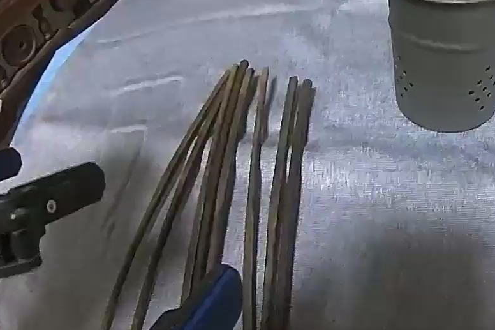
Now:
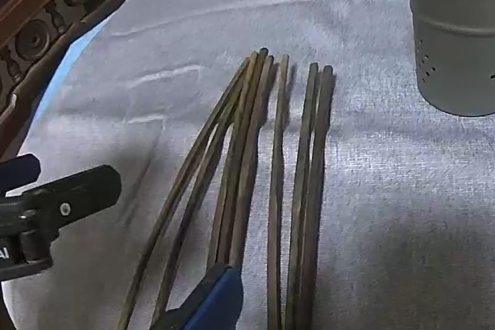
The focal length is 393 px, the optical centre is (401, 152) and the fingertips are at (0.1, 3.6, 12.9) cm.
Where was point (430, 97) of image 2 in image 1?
[408, 112]
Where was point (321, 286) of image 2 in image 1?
[296, 302]
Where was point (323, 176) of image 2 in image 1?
[300, 191]
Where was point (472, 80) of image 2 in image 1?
[450, 96]
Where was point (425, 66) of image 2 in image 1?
[404, 81]
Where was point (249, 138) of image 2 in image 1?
[228, 152]
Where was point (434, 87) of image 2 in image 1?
[412, 103]
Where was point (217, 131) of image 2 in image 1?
[196, 144]
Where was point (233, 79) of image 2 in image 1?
[214, 91]
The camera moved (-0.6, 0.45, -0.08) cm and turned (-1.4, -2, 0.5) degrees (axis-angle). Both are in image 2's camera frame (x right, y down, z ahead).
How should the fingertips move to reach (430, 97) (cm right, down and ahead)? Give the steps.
In image 1: (408, 112)
Lens distortion: small
Corrected for the turn = (408, 112) rotated by (1.4, 2, -0.5) degrees = (421, 102)
Disparity in x = 421 - 430 = -9 px, too small to triangulate
Depth ≈ 26.5 cm
Right of the camera = (x - centre x) · depth / focal length = (430 - 401) · 26.5 / 393 = 2.0 cm
Down from the camera = (y - centre y) · depth / focal length = (97 - 152) · 26.5 / 393 = -3.7 cm
Offset = (right, down, depth) - fingertips = (2.0, -3.7, 26.5) - (0.1, 3.6, 12.9) = (1.9, -7.3, 13.6) cm
Would the fingertips close on that exact spot? no
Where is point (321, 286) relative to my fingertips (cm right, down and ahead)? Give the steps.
In image 1: (296, 302)
Lens distortion: too large to triangulate
Depth ≈ 19.6 cm
Right of the camera ≈ -4.2 cm
Down from the camera ≈ 7.0 cm
Offset = (right, down, depth) - fingertips = (-4.2, 7.0, 19.6) - (0.1, 3.6, 12.9) = (-4.3, 3.4, 6.7) cm
Would the fingertips close on that exact spot? no
